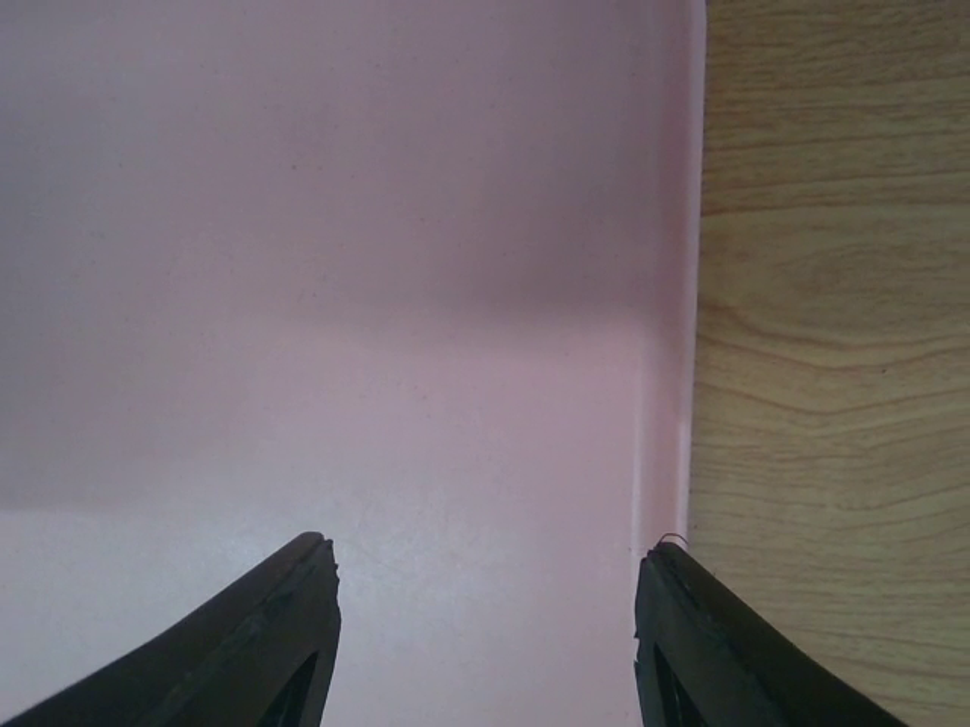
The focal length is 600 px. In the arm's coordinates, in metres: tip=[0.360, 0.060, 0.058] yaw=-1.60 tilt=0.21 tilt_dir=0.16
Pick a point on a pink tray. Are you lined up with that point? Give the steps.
Pink tray: pixel (349, 264)
Spot straight below the gripper: (501, 460)
Offset right in the picture ≈ -0.033 m
Offset up in the picture ≈ 0.045 m
Picture right, in the arm's axes = (cos(yaw), sin(yaw)) = (cos(-1.60), sin(-1.60)) = (-0.029, -1.000)
Picture up, in the arm's axes = (-sin(yaw), cos(yaw)) = (1.000, -0.029)
Move = offset right · picture right + offset up · picture up = -0.033 · (-0.029, -1.000) + 0.045 · (1.000, -0.029) = (0.046, 0.032) m
Goal = tip + move = (0.360, 0.060) + (0.046, 0.032) = (0.406, 0.092) m
Distance to move = √(0.046² + 0.032²) = 0.056 m
Lined up (within 0.02 m)? 0.056 ≥ 0.02, so no
